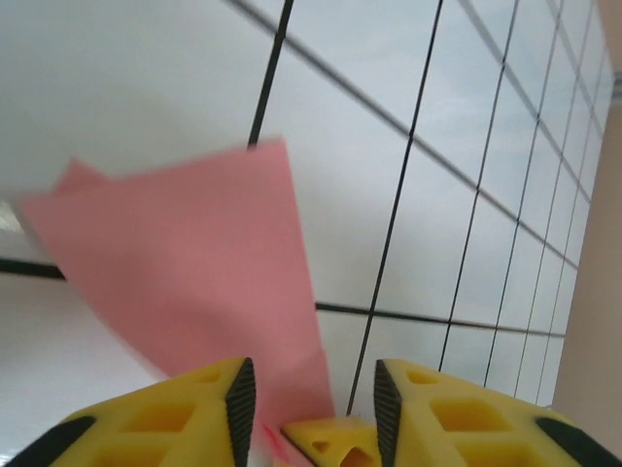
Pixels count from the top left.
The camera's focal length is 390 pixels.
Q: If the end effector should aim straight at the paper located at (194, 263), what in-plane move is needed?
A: 41 millimetres to the left, then 5 millimetres up
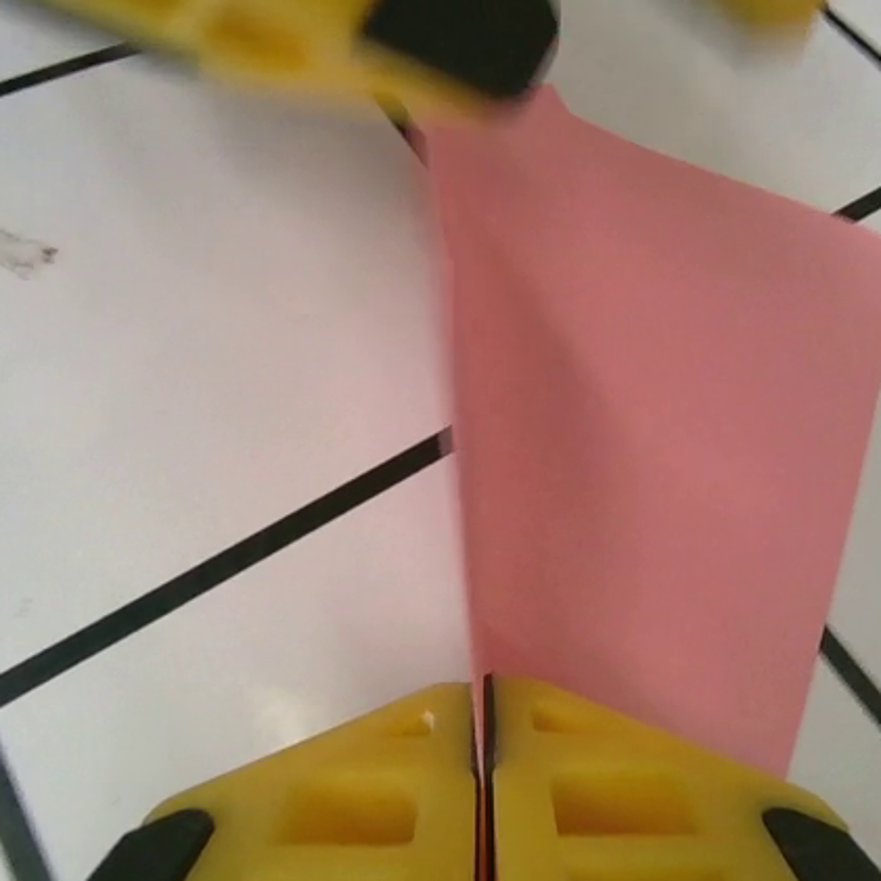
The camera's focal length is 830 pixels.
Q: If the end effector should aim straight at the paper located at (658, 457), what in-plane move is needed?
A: 27 millimetres to the right, then 11 millimetres up
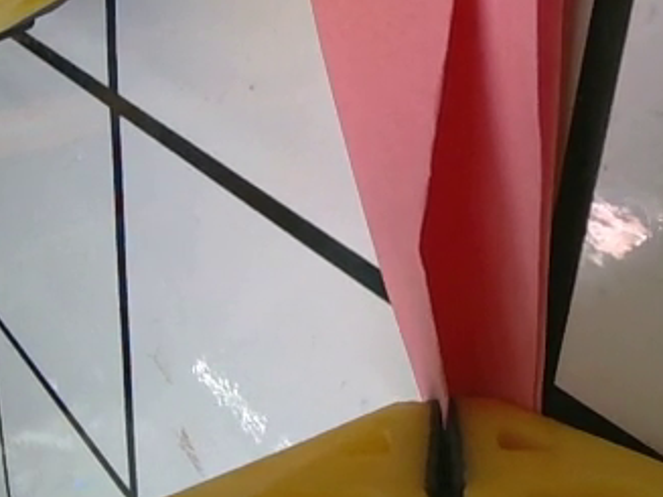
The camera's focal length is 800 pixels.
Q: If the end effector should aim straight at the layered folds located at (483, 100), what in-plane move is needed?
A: 3 millimetres to the right, then 41 millimetres up
